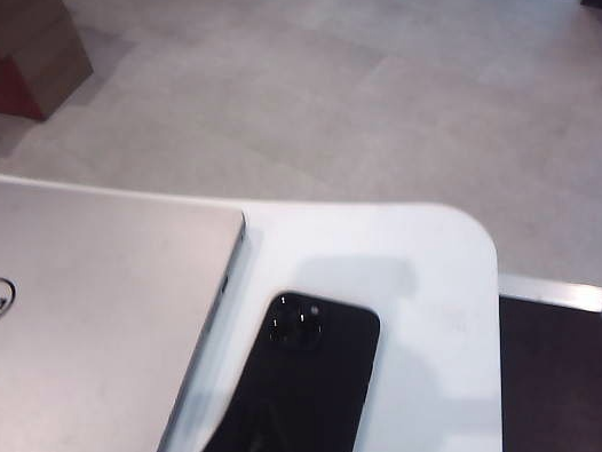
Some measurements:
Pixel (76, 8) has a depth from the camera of 2.2 meters.
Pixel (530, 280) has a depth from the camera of 0.6 meters.
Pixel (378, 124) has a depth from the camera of 1.6 meters.
